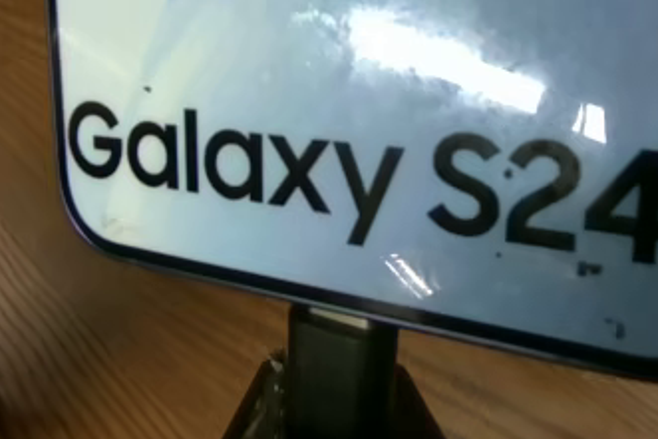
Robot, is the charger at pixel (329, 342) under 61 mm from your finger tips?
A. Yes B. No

A

